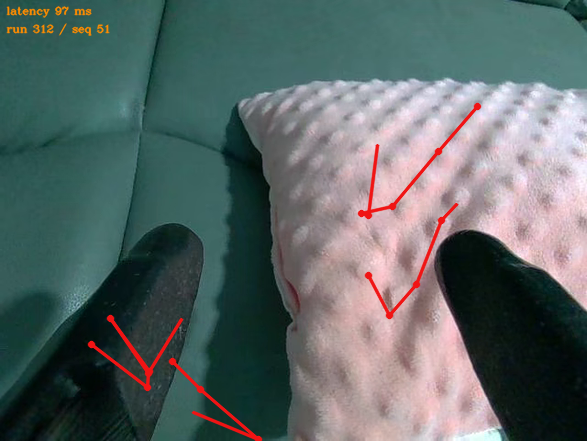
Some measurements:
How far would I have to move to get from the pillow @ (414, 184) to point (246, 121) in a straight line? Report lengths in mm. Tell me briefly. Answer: It's about 140 mm.
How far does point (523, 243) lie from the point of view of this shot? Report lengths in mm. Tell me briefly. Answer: Estimated at 170 mm.
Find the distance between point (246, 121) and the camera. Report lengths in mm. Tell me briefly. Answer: I'd say 274 mm.
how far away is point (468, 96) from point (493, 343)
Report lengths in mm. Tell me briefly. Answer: Around 196 mm, point to point.
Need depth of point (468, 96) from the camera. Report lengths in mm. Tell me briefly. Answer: The depth is 235 mm.
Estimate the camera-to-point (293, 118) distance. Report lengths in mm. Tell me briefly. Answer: Depth: 235 mm.
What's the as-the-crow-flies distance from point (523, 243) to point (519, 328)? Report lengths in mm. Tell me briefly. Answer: That's roughly 115 mm.
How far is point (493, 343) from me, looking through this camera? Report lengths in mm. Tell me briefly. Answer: Around 82 mm.
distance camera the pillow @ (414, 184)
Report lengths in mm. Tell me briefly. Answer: 189 mm, roughly.
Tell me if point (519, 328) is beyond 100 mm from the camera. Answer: no
